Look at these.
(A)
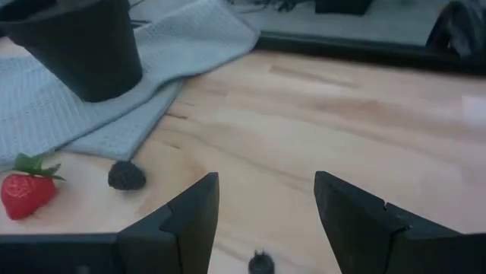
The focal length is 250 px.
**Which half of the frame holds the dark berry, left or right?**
left

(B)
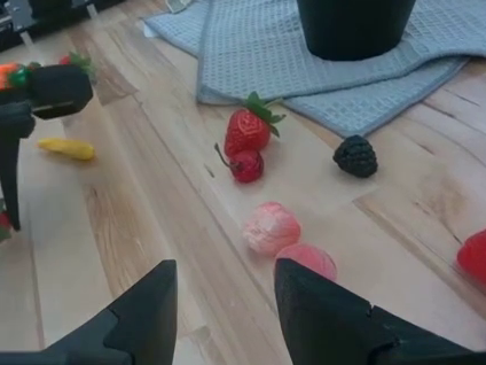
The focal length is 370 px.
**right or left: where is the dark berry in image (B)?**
right

